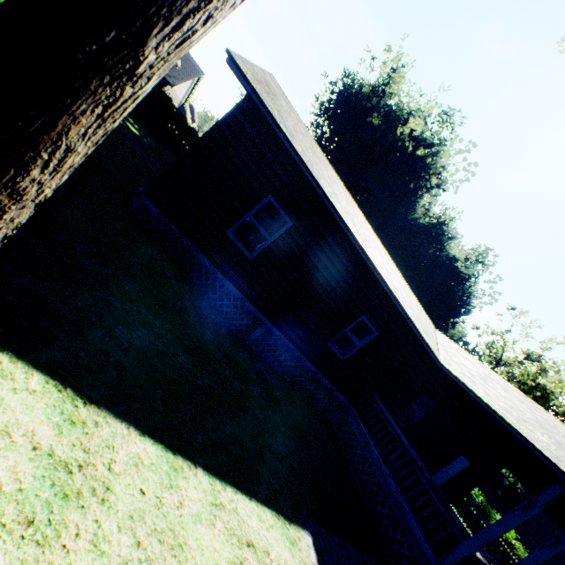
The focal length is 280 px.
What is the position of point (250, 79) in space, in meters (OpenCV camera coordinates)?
(-0.64, -4.00, 5.57)

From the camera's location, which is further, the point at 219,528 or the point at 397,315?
the point at 397,315

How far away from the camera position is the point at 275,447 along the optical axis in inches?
247

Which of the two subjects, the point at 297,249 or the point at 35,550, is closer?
the point at 35,550

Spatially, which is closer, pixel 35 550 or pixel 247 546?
pixel 35 550

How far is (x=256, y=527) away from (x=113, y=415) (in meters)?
2.73

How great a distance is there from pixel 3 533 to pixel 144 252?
5.46 m

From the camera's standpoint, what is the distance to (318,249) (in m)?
8.38

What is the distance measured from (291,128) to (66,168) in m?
6.34

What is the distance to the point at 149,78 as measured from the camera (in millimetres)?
2045

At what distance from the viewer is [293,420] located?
26.6 feet

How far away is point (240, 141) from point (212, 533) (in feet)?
24.5

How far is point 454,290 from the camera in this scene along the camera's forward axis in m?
40.5

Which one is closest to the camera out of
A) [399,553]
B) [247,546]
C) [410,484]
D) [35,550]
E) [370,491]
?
[35,550]

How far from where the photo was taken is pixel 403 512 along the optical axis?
7.37 meters

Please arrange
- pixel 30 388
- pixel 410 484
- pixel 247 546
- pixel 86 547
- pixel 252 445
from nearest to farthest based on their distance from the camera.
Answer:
pixel 86 547 < pixel 30 388 < pixel 247 546 < pixel 252 445 < pixel 410 484

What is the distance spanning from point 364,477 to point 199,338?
6807 millimetres

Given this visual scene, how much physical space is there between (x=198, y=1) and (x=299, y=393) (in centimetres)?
1032

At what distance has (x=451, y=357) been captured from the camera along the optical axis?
11031 mm

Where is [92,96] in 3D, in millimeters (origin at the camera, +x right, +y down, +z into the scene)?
(-1261, -1231, 1872)

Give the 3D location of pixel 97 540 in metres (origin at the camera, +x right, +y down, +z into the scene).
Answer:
(-1.68, 2.34, 2.56)

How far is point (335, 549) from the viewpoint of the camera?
551 cm

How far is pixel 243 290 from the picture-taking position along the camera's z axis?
840 centimetres
